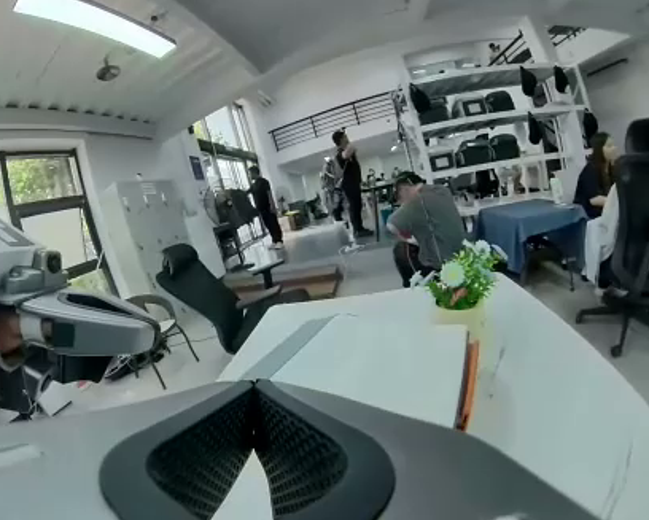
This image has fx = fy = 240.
- What's the depth of the spot at x=454, y=358 in this frame? [cm] No need to be exact.
- Roughly 29 cm
- Guess how far the spot at x=167, y=344 is from the lens. [cm] No need to be exact.
- Roughly 206 cm
- Need depth of the spot at x=190, y=97 from the camera. [cm] No need to be exact.
- Roughly 257 cm
